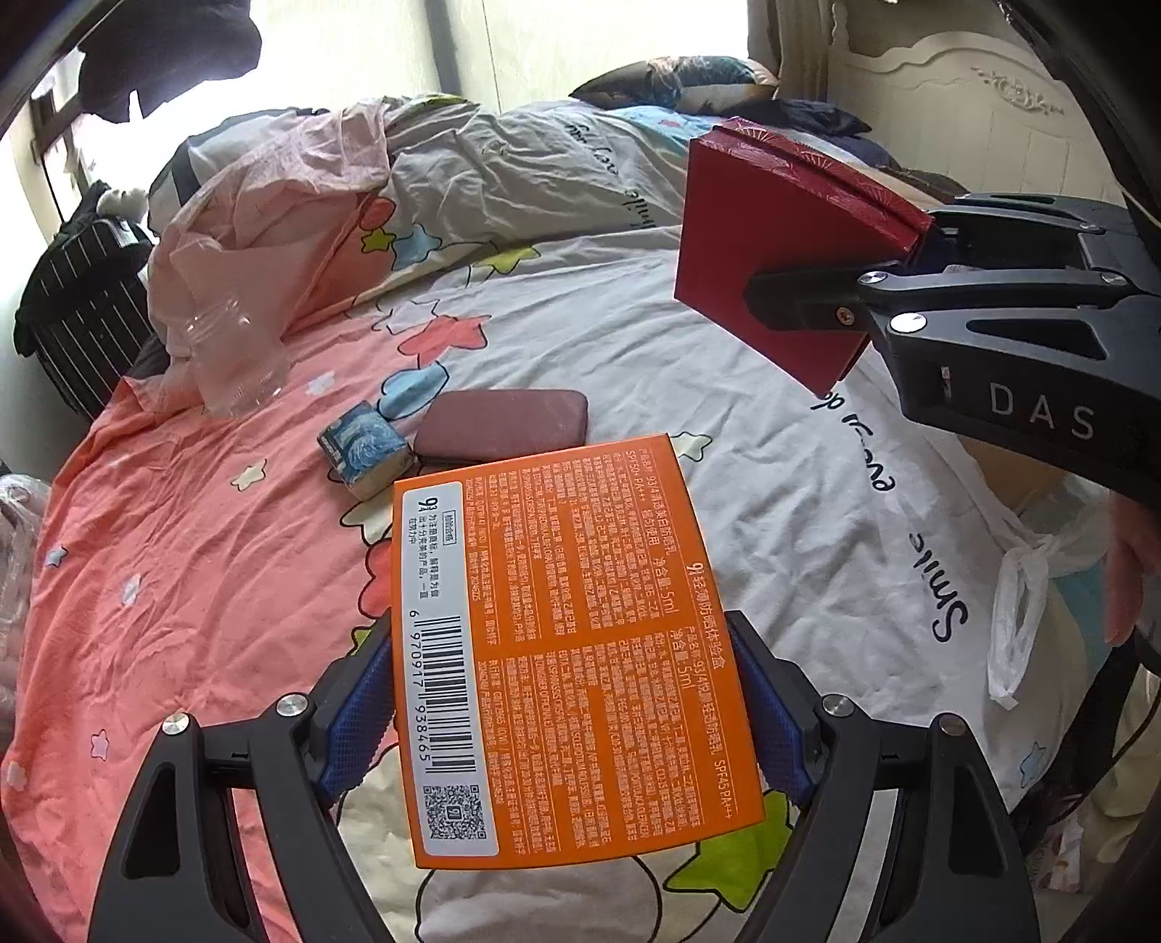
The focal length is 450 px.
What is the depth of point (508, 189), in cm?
41.3
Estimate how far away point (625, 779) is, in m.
0.076
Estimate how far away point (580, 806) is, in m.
0.074
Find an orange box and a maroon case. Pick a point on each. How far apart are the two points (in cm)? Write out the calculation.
Orange box: at (570, 722), depth ≈ 8.3 cm
Maroon case: at (469, 427), depth ≈ 26.9 cm
Difference across the image ≈ 10.7 cm
Depth difference = 26.9 − 8.3 = 18.6 cm
Distance = √(difference across the image² + depth difference²) = √(10.7² + 18.6²) = 21.5 cm
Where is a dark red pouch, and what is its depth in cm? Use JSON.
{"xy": [768, 204], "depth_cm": 9.0}
